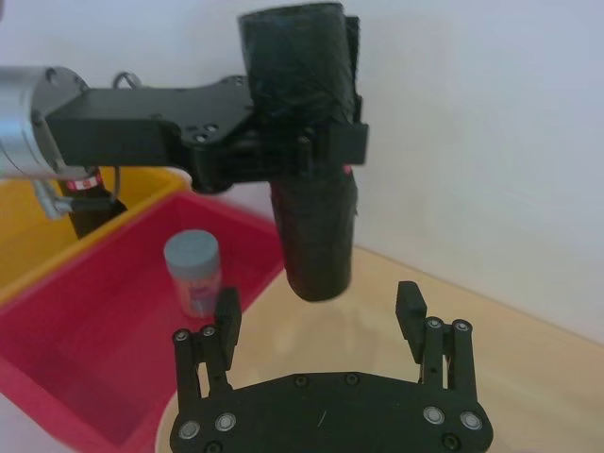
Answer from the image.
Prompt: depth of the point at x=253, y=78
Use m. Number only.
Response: 0.15

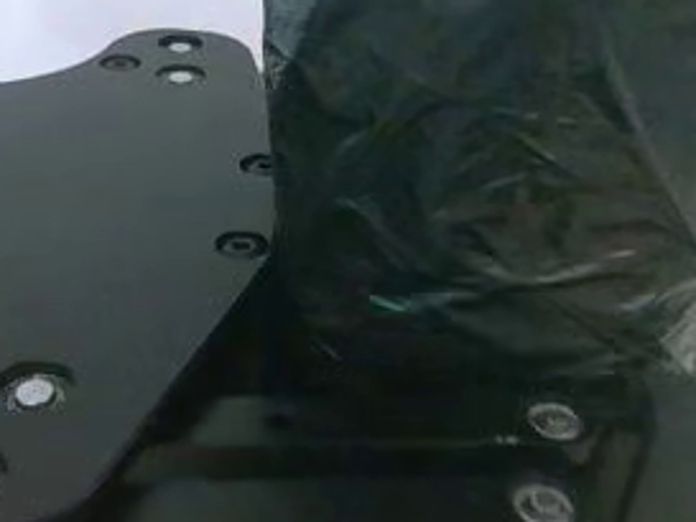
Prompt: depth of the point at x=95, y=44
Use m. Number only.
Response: 0.30

